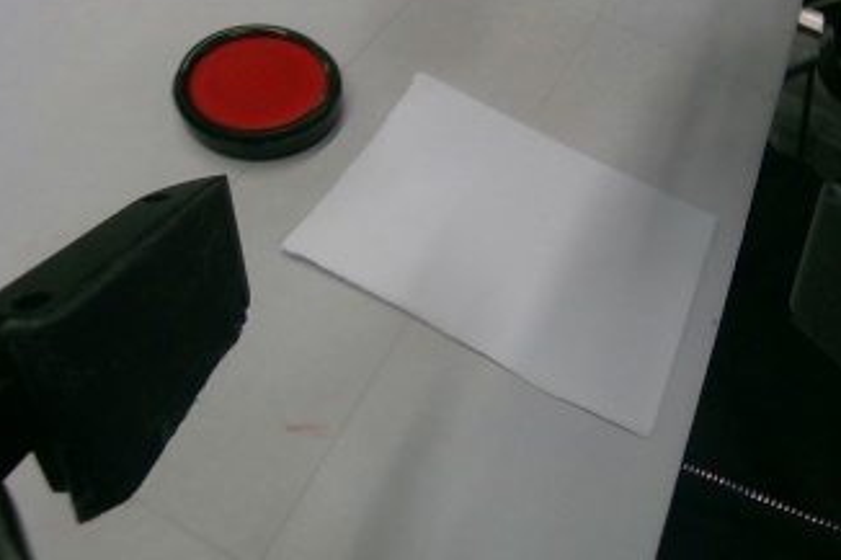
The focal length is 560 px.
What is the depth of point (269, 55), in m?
0.246
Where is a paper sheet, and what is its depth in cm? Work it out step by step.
Position in the image: (512, 241)
Opposite edges: (352, 166), (682, 331)
Size in the image = √((682 − 352)² + (331 − 166)²) = 369 px
True size ≈ 15.1 cm
Distance = focal length × true size ÷ size in the image = 560 × 15.1 ÷ 369 = 22.9 cm
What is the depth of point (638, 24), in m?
0.315
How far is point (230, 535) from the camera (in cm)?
16.3
